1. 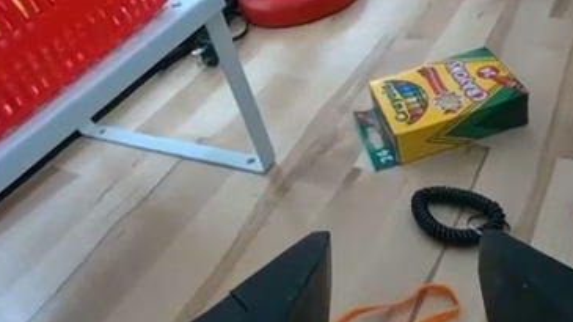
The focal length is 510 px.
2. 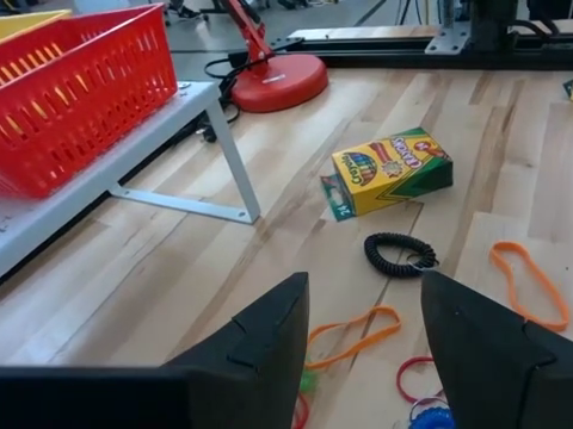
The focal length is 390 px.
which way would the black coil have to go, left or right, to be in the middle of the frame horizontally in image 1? Left.
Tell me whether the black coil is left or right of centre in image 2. Right.
